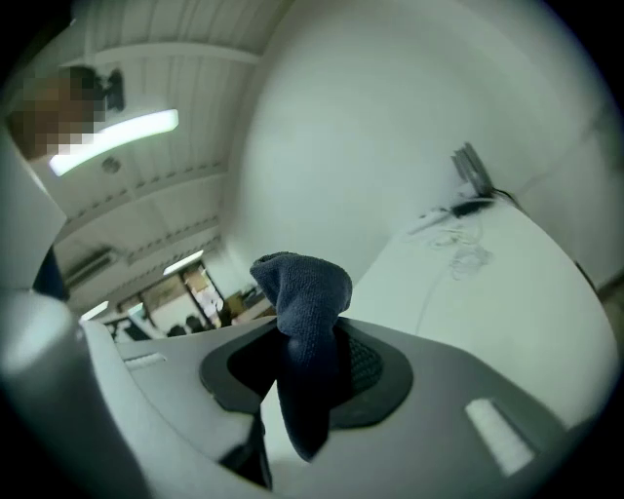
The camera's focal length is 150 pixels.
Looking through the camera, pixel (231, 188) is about 2.080 meters away.
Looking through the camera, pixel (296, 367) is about 0.071 meters away.
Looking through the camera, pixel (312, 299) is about 0.086 meters away.
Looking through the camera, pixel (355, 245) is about 1.117 meters away.
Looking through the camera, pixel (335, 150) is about 0.874 meters away.
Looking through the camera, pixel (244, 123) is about 1.272 meters away.
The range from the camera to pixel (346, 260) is 1.246 meters.
